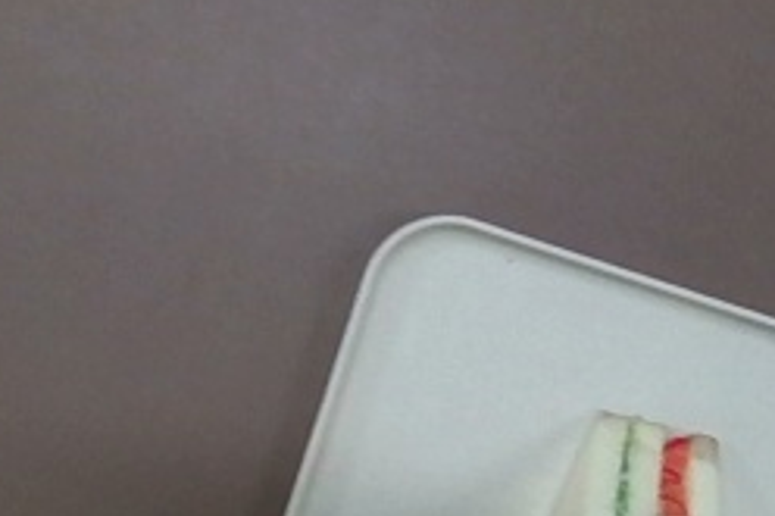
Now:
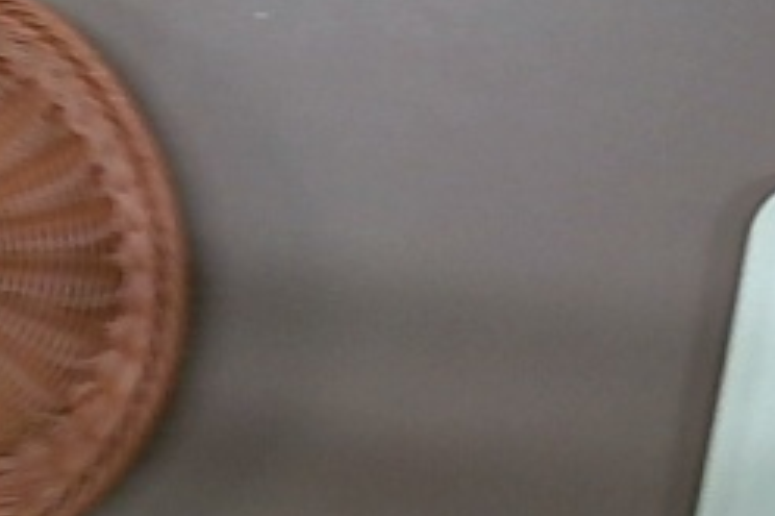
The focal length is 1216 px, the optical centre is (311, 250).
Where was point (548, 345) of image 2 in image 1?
[116, 366]
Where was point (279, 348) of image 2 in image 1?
out of view
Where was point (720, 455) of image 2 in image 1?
out of view
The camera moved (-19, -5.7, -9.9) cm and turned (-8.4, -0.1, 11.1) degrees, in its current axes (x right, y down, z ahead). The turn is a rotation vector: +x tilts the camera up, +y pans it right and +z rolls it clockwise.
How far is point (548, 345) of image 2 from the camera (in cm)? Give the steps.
In image 1: (116, 366)
Lens distortion: small
With the camera's turn undone = (116, 366) rotated by (8.4, 0.1, -11.1) degrees = (128, 223)
Shift in x = 128 - 548 = -420 px
Pixels from centre = 128 - 311 = -183 px
Depth = (focal length × move right - pixels from centre × move ahead) / shift = (1216 × (-19) - (-183) × (-9.9)) / (-420) = (-23104 - 1811.7) / (-420) = -24915.7 / (-420) = 59.3 cm
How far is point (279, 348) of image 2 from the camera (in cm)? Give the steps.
In image 1: out of view, so can't triangulate
Estimated depth ≈ 60.0 cm
